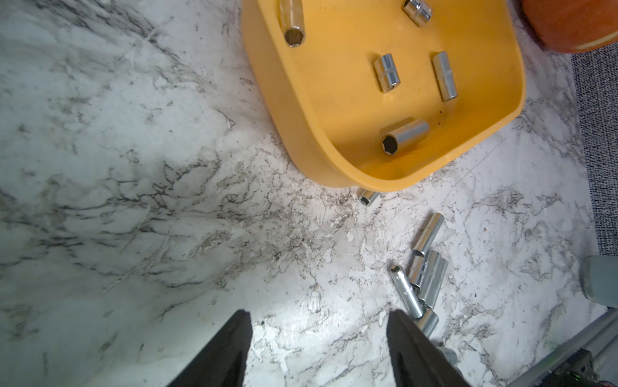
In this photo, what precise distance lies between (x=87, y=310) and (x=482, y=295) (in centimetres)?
33.4

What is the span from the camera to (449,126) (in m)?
0.231

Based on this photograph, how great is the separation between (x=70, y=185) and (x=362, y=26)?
0.230 m

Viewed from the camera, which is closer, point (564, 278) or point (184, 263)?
point (184, 263)

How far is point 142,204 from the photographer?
11.7 cm

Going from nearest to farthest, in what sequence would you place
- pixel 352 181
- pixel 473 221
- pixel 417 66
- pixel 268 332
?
pixel 352 181 < pixel 268 332 < pixel 417 66 < pixel 473 221

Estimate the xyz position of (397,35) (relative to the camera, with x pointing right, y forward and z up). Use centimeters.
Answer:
(8.2, 21.3, 15.0)

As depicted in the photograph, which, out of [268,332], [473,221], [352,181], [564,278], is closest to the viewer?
[352,181]

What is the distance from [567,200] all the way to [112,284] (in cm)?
61.6

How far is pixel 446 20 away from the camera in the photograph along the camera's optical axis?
0.226m

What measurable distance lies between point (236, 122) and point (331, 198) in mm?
84

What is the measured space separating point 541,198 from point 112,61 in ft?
1.693

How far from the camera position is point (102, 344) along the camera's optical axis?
105 millimetres

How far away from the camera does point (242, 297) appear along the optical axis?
0.440ft

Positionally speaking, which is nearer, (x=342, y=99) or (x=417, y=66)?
(x=342, y=99)

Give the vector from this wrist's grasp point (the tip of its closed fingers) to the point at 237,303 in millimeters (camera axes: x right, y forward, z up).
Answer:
(-47, 37, -11)

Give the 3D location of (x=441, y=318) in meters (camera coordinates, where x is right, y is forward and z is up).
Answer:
(0.124, 0.211, -0.111)

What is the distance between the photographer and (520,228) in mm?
296

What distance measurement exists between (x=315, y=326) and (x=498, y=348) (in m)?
0.245

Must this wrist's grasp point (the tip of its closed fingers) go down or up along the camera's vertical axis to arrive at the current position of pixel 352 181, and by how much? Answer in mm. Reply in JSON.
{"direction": "up", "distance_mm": 57}

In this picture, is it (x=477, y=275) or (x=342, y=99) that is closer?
(x=342, y=99)

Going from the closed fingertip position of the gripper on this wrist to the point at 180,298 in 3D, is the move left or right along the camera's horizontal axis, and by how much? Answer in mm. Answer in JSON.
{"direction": "left", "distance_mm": 75}

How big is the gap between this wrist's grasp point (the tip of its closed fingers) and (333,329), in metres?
0.078

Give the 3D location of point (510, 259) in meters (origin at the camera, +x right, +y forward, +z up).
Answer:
(0.252, 0.277, -0.074)

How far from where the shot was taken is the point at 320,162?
11.0 centimetres

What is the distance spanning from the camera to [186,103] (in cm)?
13.1

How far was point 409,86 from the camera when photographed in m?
0.216
